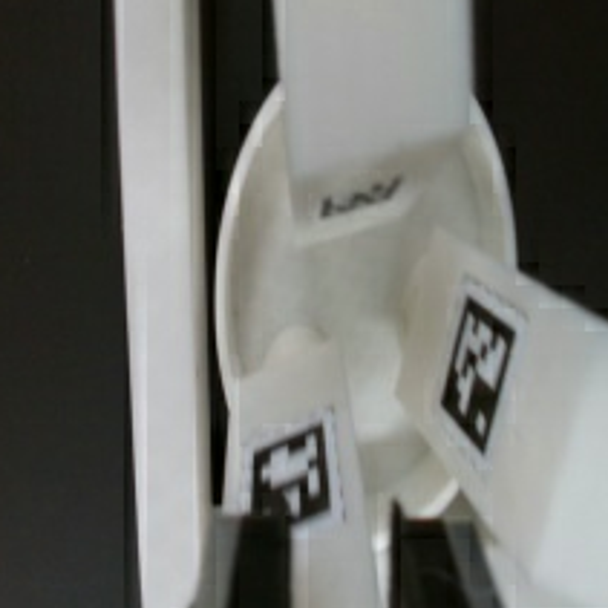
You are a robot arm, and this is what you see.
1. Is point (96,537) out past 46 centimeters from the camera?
No
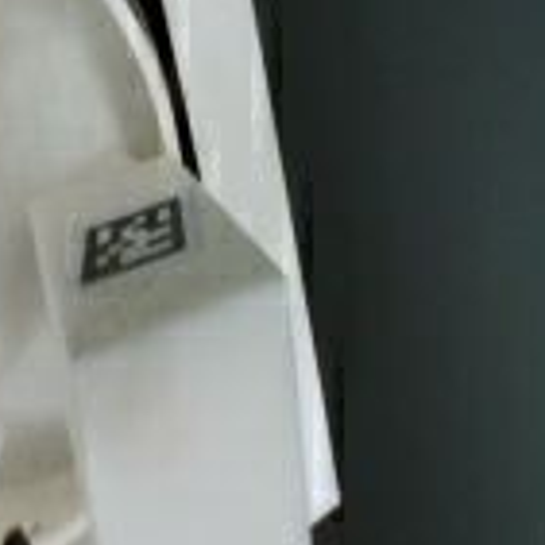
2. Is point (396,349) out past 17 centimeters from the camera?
Yes
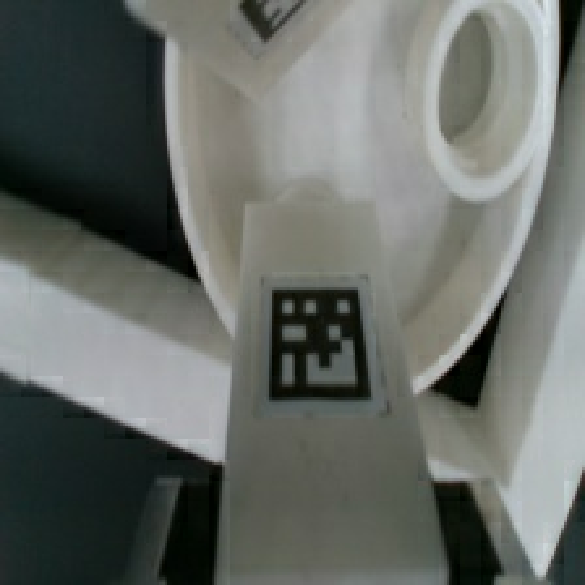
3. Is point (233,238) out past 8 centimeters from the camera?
Yes
